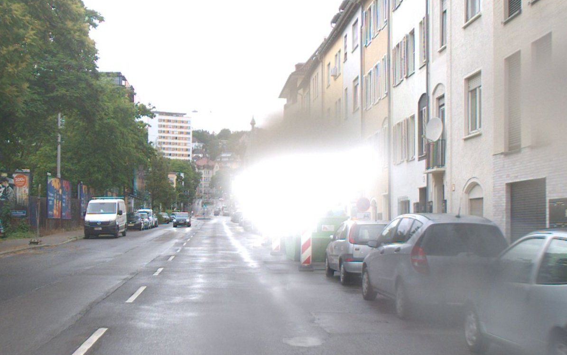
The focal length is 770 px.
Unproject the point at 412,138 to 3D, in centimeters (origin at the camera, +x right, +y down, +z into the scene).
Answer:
(526, -150, 3191)

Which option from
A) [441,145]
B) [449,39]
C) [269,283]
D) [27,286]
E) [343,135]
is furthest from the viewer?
[343,135]

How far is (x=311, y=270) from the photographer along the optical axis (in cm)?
2168

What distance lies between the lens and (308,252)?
71.3ft

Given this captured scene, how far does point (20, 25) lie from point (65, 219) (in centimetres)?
3763

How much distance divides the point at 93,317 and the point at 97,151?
5284 cm

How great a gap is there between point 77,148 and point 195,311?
53940mm

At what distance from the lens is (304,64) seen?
7258 cm

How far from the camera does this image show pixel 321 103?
55.6 meters

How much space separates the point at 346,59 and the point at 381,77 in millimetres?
10038

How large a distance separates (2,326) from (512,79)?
14.5m

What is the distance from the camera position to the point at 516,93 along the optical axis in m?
20.5

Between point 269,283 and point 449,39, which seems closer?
point 269,283

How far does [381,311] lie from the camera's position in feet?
41.4

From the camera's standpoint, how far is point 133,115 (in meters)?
69.9

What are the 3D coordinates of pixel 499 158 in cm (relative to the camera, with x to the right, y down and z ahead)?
(574, -47, 2095)

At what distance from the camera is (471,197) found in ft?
79.7

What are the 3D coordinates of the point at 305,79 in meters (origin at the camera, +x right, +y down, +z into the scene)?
(1.84, -7.96, 66.05)

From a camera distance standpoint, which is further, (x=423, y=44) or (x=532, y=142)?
(x=423, y=44)

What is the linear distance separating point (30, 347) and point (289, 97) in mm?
67933

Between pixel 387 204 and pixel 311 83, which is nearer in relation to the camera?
pixel 387 204

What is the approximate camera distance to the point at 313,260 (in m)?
21.5

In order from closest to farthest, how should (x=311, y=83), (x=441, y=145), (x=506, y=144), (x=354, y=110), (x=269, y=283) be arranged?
(x=269, y=283), (x=506, y=144), (x=441, y=145), (x=354, y=110), (x=311, y=83)
